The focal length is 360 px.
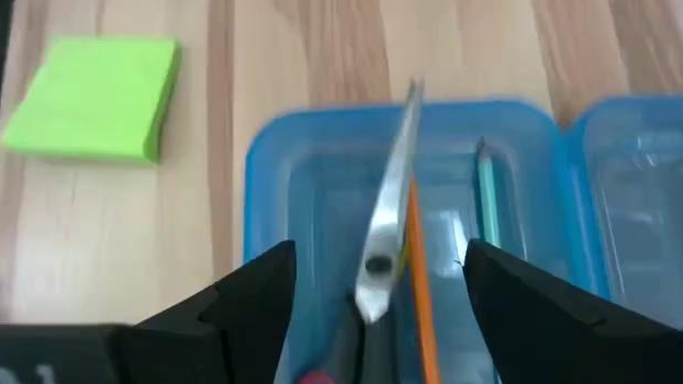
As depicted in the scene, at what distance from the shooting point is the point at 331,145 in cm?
18.9

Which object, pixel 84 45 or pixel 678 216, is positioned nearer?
pixel 678 216

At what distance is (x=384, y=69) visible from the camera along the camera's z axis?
7.89 inches

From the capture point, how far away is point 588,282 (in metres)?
0.143

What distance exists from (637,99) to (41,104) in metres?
0.319

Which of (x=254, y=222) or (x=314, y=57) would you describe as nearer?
(x=254, y=222)

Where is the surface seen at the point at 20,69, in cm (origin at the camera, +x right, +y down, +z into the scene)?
(-19.1, -7.3, 21.3)

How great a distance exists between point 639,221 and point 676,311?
44 mm

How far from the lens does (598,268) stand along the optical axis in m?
0.145

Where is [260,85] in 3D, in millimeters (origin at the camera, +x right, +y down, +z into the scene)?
(-46, -60, 202)

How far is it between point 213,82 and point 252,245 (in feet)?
0.328

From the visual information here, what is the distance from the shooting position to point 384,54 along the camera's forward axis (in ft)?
0.664

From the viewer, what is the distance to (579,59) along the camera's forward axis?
19.6 cm

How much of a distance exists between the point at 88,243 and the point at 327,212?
12.8 cm

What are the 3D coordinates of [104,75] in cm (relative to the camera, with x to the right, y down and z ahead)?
(-13.3, -6.5, 20.0)

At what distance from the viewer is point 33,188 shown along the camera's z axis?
196 millimetres

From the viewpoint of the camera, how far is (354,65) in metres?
0.202

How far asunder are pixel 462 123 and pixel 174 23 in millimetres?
179

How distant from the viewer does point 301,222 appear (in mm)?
180

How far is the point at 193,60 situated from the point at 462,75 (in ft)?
0.506
